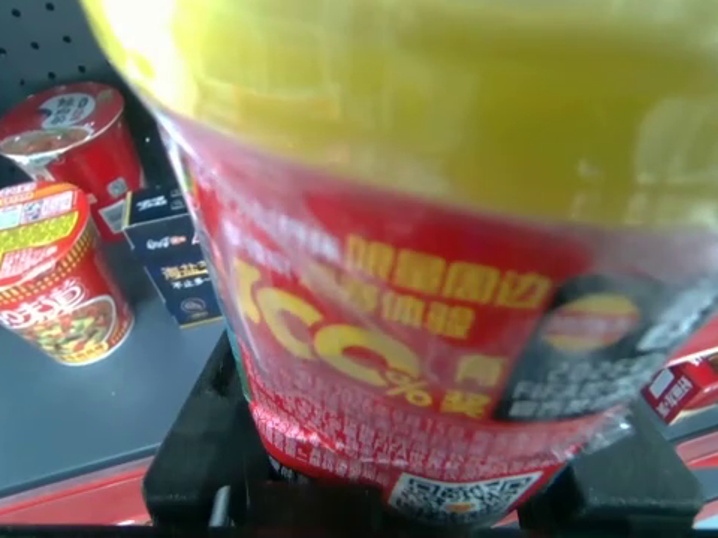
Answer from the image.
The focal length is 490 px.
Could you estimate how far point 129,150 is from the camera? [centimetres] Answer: Approximately 38.4 cm.
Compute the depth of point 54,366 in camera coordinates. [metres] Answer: It's 0.342 m away.
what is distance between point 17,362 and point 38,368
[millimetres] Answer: Around 18 mm, point to point.
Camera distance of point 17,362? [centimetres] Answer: That's 34.5 cm.
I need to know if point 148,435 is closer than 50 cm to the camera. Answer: yes
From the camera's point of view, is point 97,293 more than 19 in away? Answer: no
